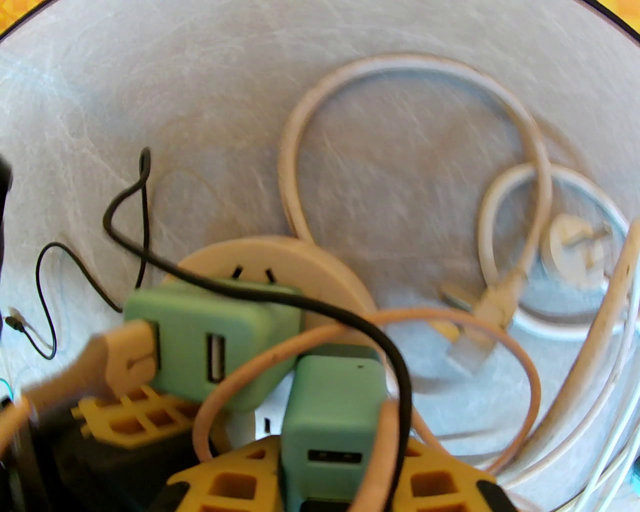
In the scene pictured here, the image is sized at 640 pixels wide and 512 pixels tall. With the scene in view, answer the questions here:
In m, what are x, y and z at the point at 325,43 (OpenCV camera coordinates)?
(0.001, -0.118, 0.140)

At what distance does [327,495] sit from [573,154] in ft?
0.637

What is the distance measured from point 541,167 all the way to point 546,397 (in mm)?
123

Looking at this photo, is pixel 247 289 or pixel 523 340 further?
pixel 523 340

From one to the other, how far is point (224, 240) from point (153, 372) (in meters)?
0.086

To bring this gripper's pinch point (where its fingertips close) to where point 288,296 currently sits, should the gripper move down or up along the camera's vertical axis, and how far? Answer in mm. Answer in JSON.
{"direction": "up", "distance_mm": 43}

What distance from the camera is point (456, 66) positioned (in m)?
0.132

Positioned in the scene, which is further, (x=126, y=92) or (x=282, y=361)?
(x=126, y=92)

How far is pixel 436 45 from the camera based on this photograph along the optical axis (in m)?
0.136

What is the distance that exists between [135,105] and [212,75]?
0.164ft

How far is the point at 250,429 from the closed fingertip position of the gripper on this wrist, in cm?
3.0

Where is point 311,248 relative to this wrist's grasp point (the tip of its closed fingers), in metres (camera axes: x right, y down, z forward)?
(-0.007, -0.059, 0.036)

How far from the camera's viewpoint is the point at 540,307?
143 mm

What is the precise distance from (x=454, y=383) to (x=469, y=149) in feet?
0.370

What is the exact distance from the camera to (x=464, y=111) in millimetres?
139

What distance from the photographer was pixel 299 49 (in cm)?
14.1

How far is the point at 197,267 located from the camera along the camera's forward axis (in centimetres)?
11.6

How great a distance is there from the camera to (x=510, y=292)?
0.124 metres

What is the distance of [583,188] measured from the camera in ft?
0.434

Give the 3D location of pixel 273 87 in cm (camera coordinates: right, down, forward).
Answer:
(-2.5, -9.2, 14.4)

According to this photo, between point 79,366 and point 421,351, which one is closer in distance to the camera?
point 79,366

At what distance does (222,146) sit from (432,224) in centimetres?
10.5

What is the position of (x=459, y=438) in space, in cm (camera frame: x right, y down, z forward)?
(7.2, 8.7, 15.2)

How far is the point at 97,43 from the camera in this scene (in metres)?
0.147

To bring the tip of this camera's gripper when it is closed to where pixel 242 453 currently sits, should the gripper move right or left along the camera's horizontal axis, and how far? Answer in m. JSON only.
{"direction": "left", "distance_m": 0.023}
